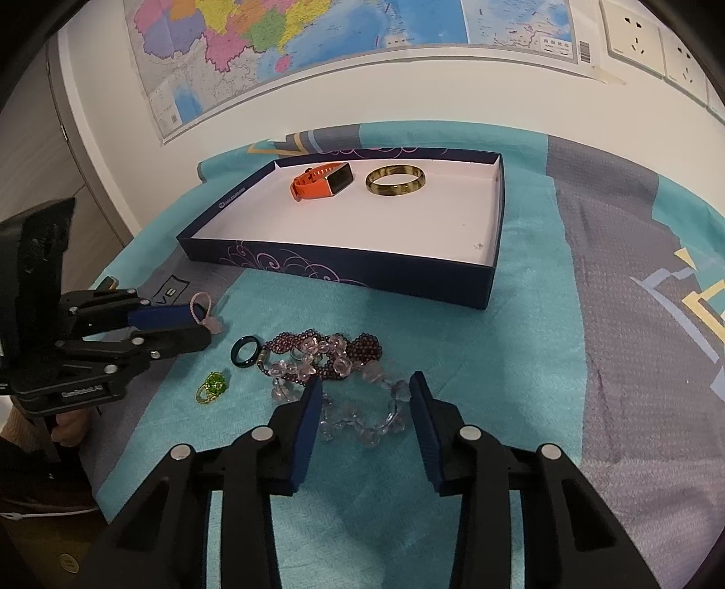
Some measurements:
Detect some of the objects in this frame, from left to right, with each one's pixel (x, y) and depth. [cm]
green beaded ring: [215, 384], 14.4 cm
orange smartwatch: [328, 180], 25.6 cm
dark red beaded bracelet: [334, 357], 14.5 cm
gold patterned bangle: [406, 188], 24.1 cm

